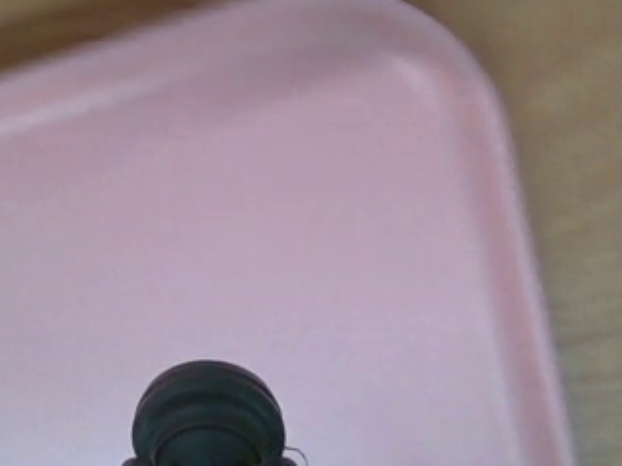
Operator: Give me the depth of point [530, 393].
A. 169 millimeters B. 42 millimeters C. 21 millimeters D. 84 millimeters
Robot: A. 169 millimeters
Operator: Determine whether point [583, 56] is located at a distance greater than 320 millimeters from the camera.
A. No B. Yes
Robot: A. No
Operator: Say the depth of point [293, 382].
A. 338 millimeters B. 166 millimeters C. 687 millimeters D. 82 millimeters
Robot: B. 166 millimeters
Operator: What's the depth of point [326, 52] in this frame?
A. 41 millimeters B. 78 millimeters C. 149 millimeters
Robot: C. 149 millimeters
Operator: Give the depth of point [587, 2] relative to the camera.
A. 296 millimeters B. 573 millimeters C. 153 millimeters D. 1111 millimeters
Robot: C. 153 millimeters
